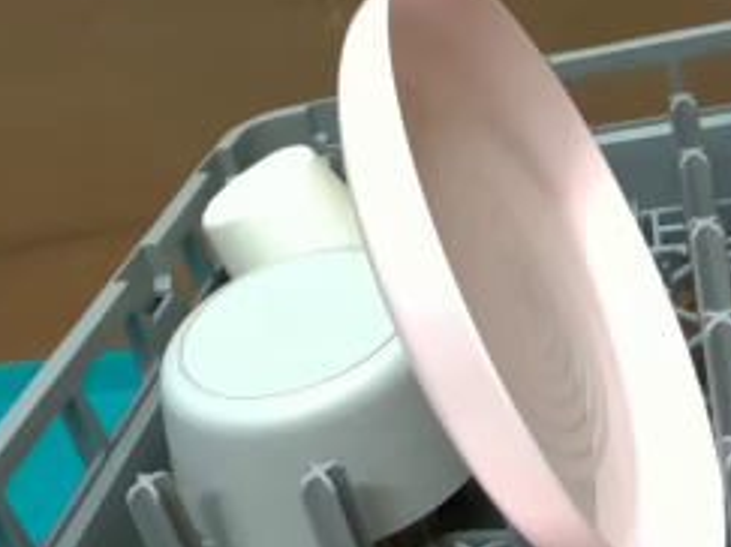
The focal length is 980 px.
[INFO] true distance pixel (x=299, y=527) to pixel (x=461, y=100): 0.139 metres
[INFO] closer to camera (pixel (x=266, y=509) vs pixel (x=639, y=10)): pixel (x=266, y=509)
[INFO] Distance (pixel (x=266, y=509), pixel (x=13, y=109)): 0.473 metres
[INFO] pixel (x=461, y=100) or pixel (x=13, y=109) farther away: pixel (x=13, y=109)
[INFO] more distant of pixel (x=365, y=151) / pixel (x=299, y=527): pixel (x=299, y=527)
[INFO] pixel (x=434, y=317) depth value: 0.188 metres
[INFO] d(pixel (x=639, y=10), pixel (x=434, y=317)): 0.430 metres
